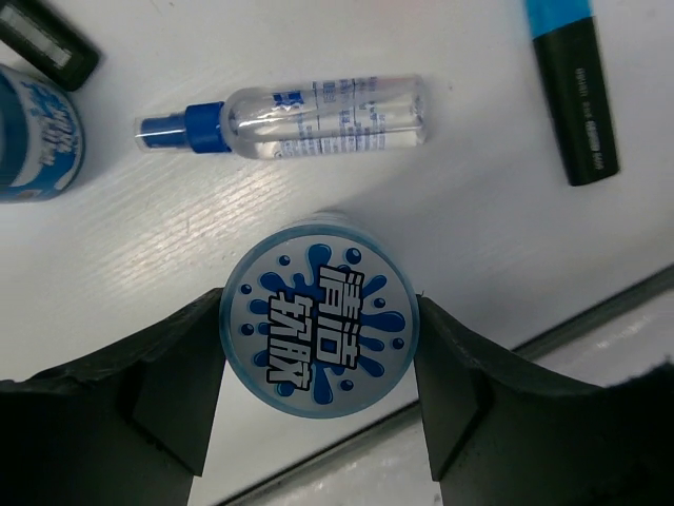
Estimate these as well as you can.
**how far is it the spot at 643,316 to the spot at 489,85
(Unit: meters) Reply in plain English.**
Taking depth into account, the spot at 643,316 and the spot at 489,85 are 0.146 m apart.

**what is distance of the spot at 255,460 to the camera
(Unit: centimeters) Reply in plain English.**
Measured from the camera, the spot at 255,460 is 23.7 cm away.

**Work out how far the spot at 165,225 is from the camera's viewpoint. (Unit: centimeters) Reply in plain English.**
From the viewpoint of this photo, the spot at 165,225 is 21.4 cm away.

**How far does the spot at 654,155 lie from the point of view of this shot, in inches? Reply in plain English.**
In this image, the depth of the spot at 654,155 is roughly 8.1 in.

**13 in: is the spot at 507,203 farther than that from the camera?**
no

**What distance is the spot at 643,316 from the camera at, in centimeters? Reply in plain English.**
The spot at 643,316 lies at roughly 21.7 cm from the camera.

